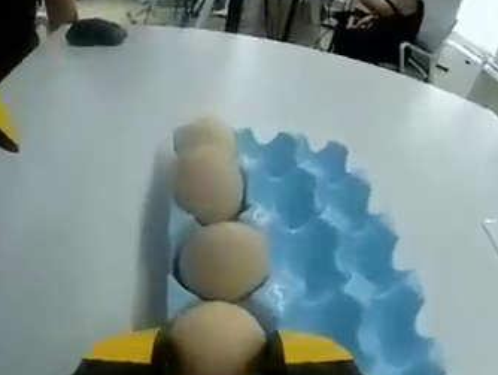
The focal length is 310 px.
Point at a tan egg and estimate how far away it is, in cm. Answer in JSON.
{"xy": [218, 339], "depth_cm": 10.3}
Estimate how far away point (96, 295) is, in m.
0.162
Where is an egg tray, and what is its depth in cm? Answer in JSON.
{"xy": [334, 286], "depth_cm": 15.3}
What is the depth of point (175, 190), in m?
0.176
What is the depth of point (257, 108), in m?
0.346
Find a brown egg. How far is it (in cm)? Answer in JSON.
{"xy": [207, 181], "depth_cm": 16.9}
